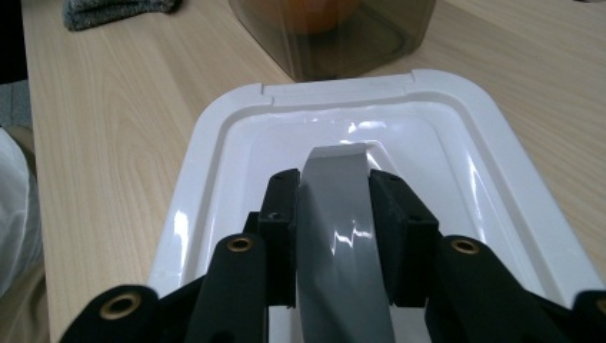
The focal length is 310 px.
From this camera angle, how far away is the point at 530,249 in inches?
4.05

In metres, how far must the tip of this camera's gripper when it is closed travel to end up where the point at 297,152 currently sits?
0.053

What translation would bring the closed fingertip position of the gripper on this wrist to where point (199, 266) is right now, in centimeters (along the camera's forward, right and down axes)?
(0.4, -4.8, 2.9)

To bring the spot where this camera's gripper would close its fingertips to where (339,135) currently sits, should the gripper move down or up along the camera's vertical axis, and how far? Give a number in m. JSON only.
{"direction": "up", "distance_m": 0.026}

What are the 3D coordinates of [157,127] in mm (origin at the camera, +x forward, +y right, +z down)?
(249, -117, -35)

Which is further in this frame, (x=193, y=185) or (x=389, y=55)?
(x=389, y=55)

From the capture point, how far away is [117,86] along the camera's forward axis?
0.288m

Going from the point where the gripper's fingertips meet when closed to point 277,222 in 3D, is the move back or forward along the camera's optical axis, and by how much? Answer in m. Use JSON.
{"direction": "back", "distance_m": 0.041}

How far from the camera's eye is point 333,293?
7.3 cm

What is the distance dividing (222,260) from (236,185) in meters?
0.090

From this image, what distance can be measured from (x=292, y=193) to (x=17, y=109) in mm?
1762

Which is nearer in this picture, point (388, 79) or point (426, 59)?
point (388, 79)

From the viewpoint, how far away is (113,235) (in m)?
0.194

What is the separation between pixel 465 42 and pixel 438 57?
35 millimetres

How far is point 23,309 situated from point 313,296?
1.029 feet

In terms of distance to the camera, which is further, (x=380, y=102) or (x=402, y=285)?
(x=380, y=102)

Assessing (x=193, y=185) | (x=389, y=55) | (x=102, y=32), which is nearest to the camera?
(x=193, y=185)

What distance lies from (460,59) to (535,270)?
0.718ft

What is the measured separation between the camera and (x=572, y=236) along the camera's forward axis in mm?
113

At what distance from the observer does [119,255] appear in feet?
0.608

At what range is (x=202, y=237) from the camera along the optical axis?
127 millimetres

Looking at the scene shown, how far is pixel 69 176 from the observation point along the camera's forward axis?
227 millimetres

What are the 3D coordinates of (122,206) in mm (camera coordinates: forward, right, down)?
(206, -121, 23)

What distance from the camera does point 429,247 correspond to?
0.229ft

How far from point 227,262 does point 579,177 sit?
22.3 cm

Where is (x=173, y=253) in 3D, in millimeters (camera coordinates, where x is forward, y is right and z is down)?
(117, -49, 31)

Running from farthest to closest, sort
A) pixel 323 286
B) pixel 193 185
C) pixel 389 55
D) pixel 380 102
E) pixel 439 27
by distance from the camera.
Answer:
pixel 439 27 > pixel 389 55 > pixel 380 102 > pixel 193 185 > pixel 323 286
